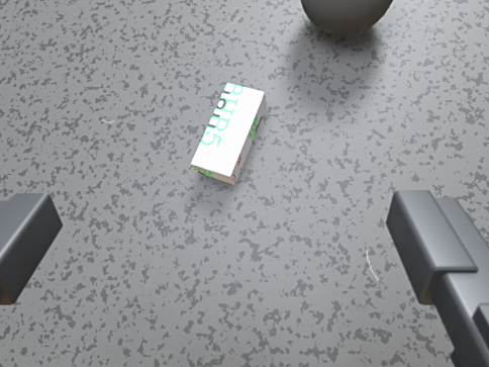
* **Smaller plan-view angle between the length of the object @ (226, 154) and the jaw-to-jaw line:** 69°
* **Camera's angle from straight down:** 20°
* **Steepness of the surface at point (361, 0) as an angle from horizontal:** 64°
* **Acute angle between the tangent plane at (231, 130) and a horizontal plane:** 0°
